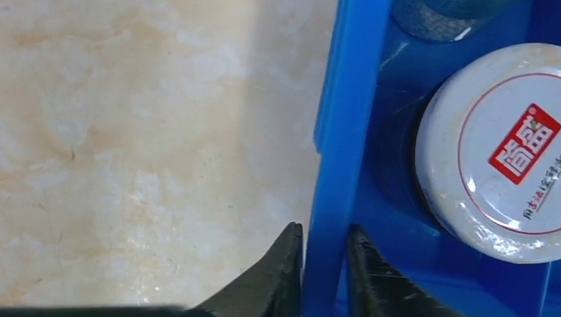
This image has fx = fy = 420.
Estimate the camera's range to the point at (219, 264). Answer: 218mm
Estimate the camera's range to the point at (501, 31). Answer: 200mm
Estimate the camera's range to the point at (18, 149). Answer: 224mm
Estimate the camera's range to the point at (70, 162). Answer: 223mm
Estimate the camera's range to the point at (256, 238). Answer: 217mm
Estimate the camera's range to the point at (50, 59). Answer: 223mm
How far from the point at (256, 238) is the point at (18, 149)? Answer: 126mm
What distance is the point at (296, 203) from the camera at? Answer: 215mm
